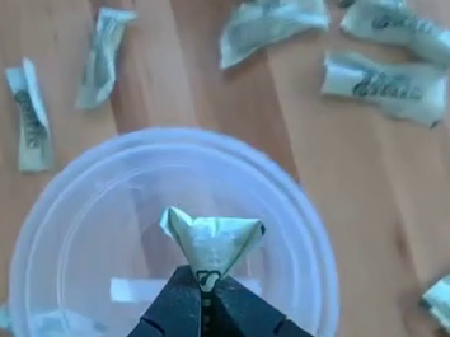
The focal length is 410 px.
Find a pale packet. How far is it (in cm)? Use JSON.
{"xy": [404, 88], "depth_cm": 20.5}
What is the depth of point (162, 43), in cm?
22.8
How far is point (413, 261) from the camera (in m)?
0.20
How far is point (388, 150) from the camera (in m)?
0.21
